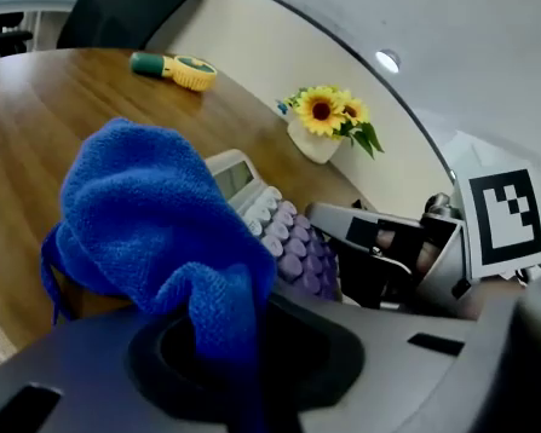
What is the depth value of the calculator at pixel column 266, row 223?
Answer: Approx. 13.0 cm.
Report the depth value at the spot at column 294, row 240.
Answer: Approx. 13.9 cm.
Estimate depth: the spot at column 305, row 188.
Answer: Approx. 30.2 cm.
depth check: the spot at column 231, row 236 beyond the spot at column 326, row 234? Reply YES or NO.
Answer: NO.
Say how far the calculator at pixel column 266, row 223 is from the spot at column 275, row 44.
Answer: Approx. 53.4 cm.
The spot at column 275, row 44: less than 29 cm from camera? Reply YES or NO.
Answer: NO.
